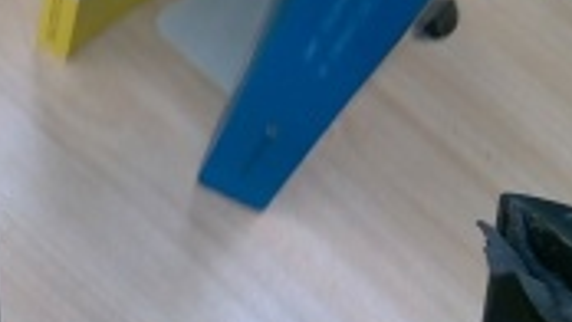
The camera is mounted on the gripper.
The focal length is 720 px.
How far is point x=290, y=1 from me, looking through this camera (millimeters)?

185mm

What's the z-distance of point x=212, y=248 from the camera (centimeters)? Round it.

25cm

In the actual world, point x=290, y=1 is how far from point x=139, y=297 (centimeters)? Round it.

11cm

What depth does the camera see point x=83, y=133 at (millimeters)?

257mm

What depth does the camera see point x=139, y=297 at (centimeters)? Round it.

23cm

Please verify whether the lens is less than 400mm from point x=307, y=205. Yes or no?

Yes

